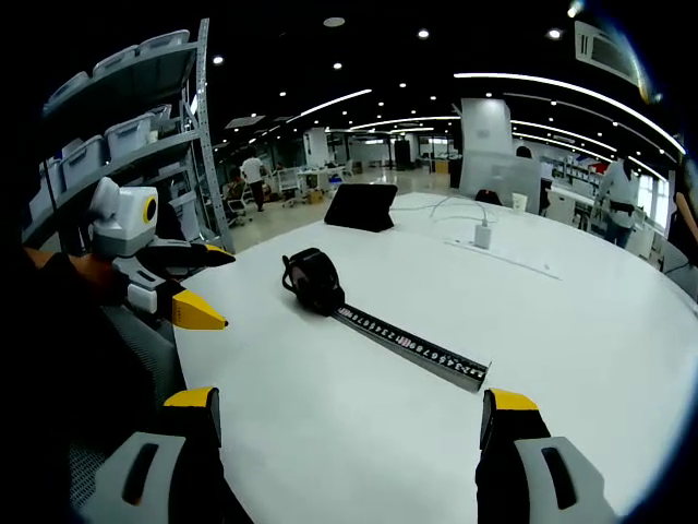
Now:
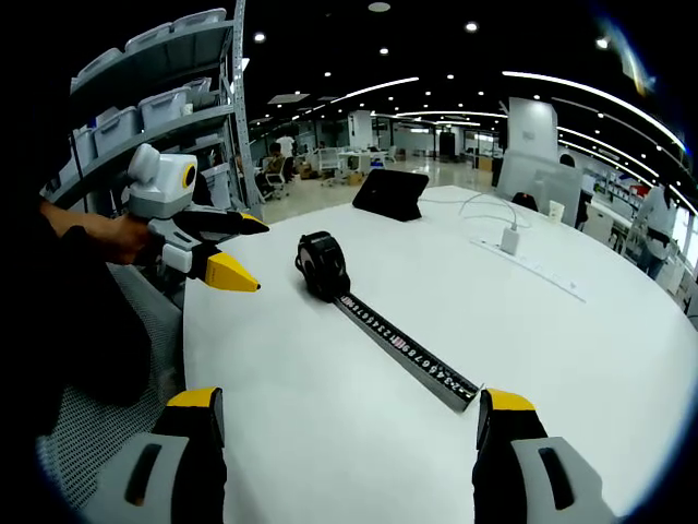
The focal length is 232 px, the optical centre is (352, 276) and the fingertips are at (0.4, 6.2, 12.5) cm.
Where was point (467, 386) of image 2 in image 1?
[477, 367]
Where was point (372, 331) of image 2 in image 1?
[376, 335]
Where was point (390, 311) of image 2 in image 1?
[390, 315]
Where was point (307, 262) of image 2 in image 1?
[300, 280]
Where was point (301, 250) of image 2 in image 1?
[292, 269]
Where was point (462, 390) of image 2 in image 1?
[474, 371]
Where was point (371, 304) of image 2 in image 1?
[368, 311]
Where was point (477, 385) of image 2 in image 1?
[485, 365]
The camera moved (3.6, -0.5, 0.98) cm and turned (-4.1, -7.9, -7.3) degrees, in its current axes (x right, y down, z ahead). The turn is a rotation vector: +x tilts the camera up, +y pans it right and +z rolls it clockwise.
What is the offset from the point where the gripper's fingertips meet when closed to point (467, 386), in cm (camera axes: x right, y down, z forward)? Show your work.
In image 1: (477, 367)
Lens distortion: large, but it has little effect on this depth
Corrected for the turn = (477, 367) rotated by (4.1, 7.9, 7.3) degrees = (505, 373)
Disparity in x = 505 − 467 = 38 px
Pixels from centre = 505 − 352 = 153 px
Depth = (focal length × move right − pixels from centre × move ahead) ÷ disparity = (232 × 3.6 − 153 × 0.98) ÷ 38 = (835.2 − 149.94) ÷ 38 = 685.26 ÷ 38 = 18.0 cm
Right of the camera ≈ 10.9 cm
Down from the camera ≈ 10.4 cm
Offset = (right, down, depth) − fingertips = (10.9, 10.4, 18.0) − (0.4, 6.2, 12.5) = (10.5, 4.2, 5.5) cm
Between the fingers? no
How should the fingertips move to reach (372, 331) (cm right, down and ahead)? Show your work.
In image 1: (376, 335)
Lens distortion: small
Corrected for the turn = (376, 335) rotated by (4.1, 7.9, 7.3) degrees = (401, 323)
Disparity in x = 401 − 372 = 29 px
Pixels from centre = 401 − 352 = 49 px
Depth = (focal length × move right − pixels from centre × move ahead) ÷ disparity = (232 × 3.6 − 49 × 0.98) ÷ 29 = (835.2 − 48.02) ÷ 29 = 787.18 ÷ 29 = 27.1 cm
Right of the camera ≈ 2.4 cm
Down from the camera ≈ 6.6 cm
Offset = (right, down, depth) − fingertips = (2.4, 6.6, 27.1) − (0.4, 6.2, 12.5) = (2.0, 0.4, 14.6) cm
Between the fingers? no
